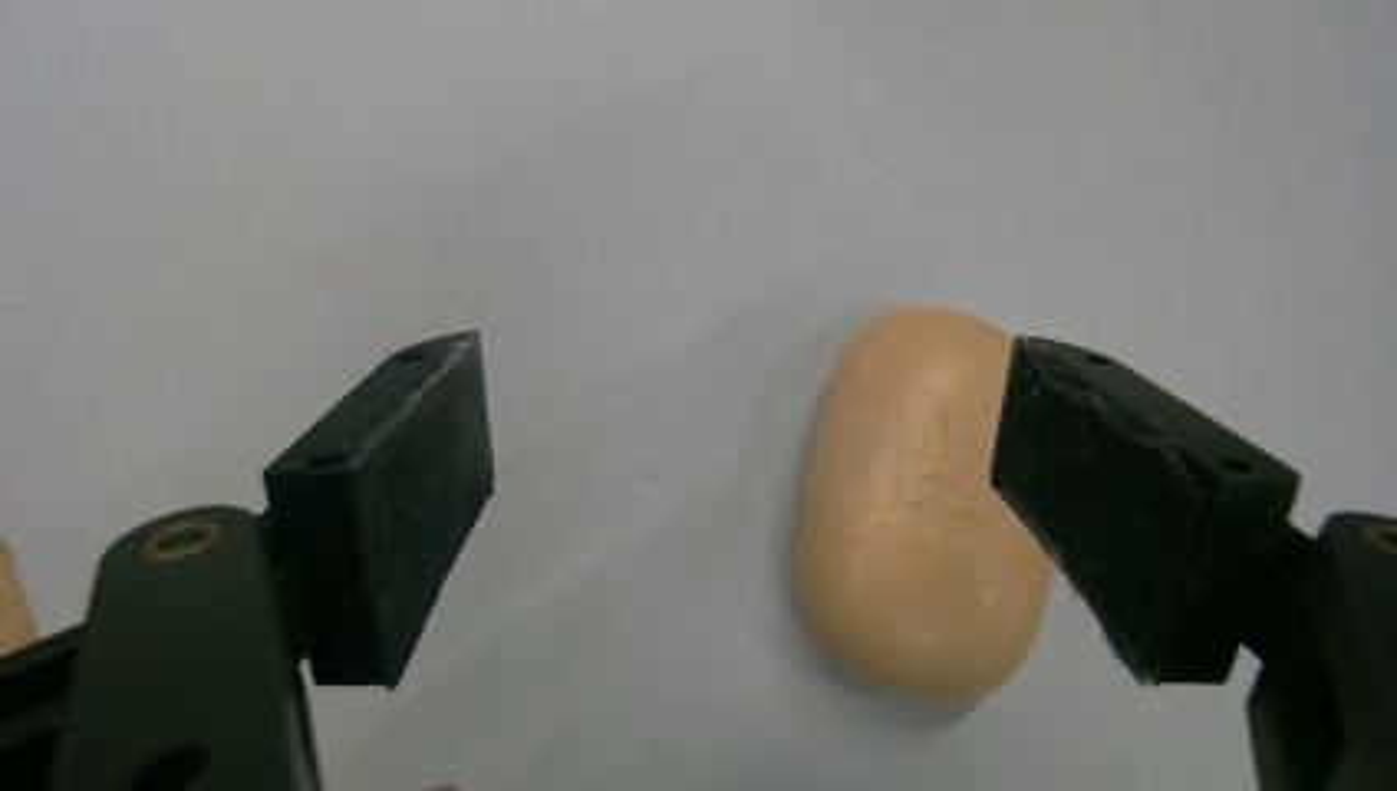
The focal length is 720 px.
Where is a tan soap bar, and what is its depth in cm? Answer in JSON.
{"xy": [924, 565], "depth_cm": 15.1}
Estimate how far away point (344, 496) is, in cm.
7.0
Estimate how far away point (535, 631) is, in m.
0.16
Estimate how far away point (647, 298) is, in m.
0.20
